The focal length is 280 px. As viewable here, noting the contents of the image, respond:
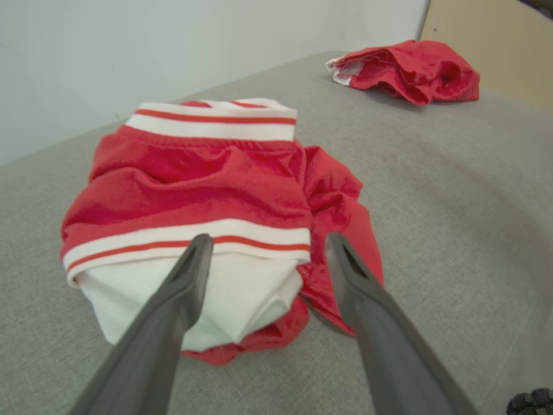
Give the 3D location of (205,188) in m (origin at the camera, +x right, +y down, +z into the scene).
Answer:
(-0.034, -0.009, 0.136)

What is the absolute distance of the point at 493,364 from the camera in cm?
16.9

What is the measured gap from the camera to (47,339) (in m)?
0.16

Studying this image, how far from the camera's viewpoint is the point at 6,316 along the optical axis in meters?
0.17

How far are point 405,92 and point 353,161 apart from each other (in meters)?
0.16

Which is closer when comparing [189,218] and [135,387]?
[135,387]

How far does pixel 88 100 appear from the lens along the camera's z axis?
0.55m

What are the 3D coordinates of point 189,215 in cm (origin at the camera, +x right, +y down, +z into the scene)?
(-4.2, 0.4, 13.6)

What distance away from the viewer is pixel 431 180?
0.897 feet

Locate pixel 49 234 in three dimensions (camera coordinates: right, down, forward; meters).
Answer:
(-0.186, 0.023, 0.221)

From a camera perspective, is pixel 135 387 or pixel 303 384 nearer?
pixel 135 387

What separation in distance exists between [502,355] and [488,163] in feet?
0.66

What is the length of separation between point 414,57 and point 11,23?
62.8 centimetres

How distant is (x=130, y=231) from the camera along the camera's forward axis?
0.14 metres

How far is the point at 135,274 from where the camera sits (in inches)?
5.00

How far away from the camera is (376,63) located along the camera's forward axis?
39.2 cm

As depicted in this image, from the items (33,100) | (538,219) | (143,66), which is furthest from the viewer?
(143,66)

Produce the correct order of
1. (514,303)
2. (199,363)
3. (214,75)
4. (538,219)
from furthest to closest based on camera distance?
(214,75) > (538,219) > (514,303) > (199,363)

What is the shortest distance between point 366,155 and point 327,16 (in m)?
0.81

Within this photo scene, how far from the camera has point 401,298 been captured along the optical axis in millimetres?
195

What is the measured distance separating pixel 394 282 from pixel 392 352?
0.498 feet

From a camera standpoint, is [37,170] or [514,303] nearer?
[514,303]

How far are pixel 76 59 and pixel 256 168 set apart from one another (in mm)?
576
